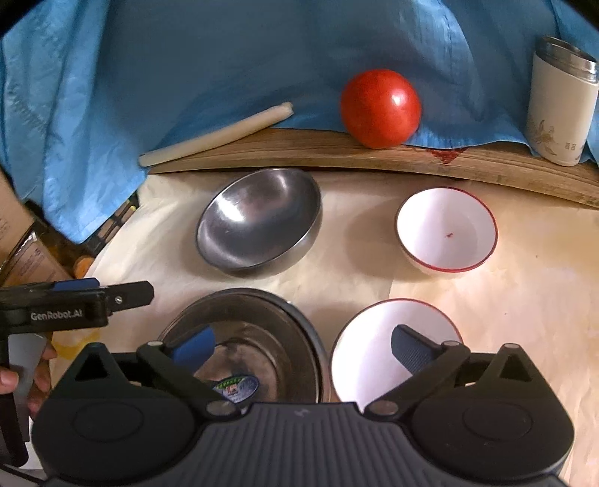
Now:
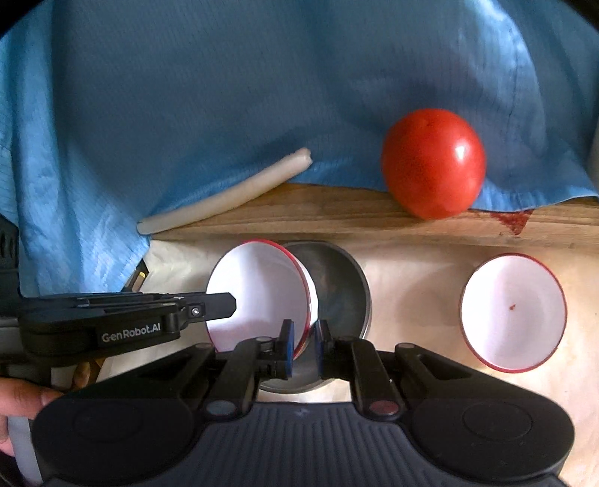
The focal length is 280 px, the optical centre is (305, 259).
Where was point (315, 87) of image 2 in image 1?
[302, 55]
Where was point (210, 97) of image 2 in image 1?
[223, 55]
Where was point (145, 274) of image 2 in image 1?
[135, 208]
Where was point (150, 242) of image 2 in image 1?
[147, 175]
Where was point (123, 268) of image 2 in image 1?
[119, 193]
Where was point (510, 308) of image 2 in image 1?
[447, 235]
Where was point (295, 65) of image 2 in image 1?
[289, 37]
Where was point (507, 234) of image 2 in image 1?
[437, 163]
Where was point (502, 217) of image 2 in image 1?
[435, 152]
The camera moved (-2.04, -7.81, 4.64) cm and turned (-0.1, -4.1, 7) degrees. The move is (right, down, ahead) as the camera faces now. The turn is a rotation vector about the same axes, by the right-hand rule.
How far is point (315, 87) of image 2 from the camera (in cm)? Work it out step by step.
In image 1: (302, 55)
Lens distortion: too large to triangulate
Depth ≈ 18.7 cm
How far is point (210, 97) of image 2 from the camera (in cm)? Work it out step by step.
In image 1: (223, 55)
Lens distortion: too large to triangulate
Depth ≈ 20.4 cm
